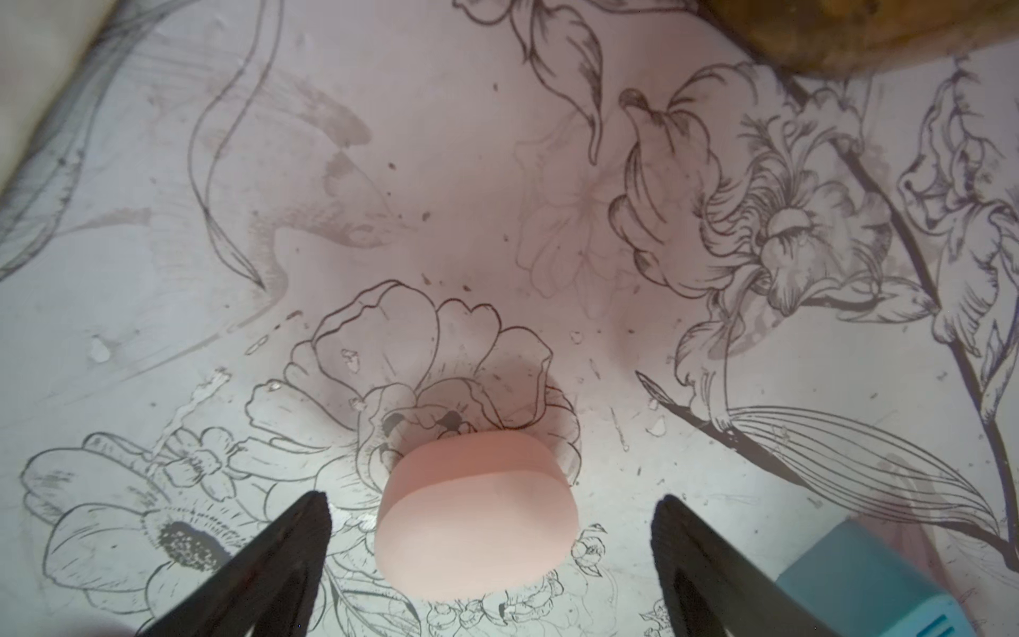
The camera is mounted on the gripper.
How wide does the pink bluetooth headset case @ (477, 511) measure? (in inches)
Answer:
about 2.2 in
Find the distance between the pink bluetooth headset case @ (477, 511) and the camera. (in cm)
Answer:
about 9.8 cm
